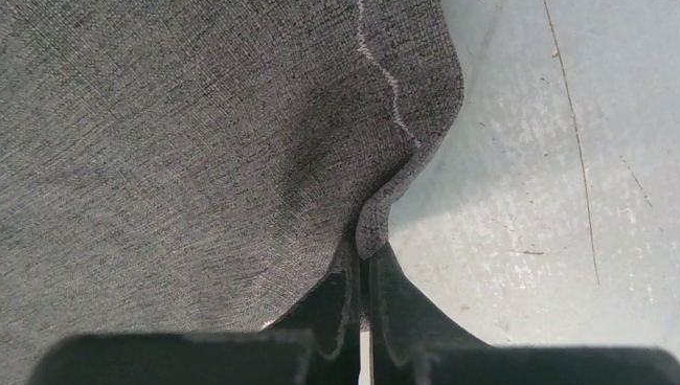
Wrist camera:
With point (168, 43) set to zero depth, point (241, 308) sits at 5.4 cm.
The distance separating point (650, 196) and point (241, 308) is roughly 14.9 cm.
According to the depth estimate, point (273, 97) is 13.1 cm from the camera.
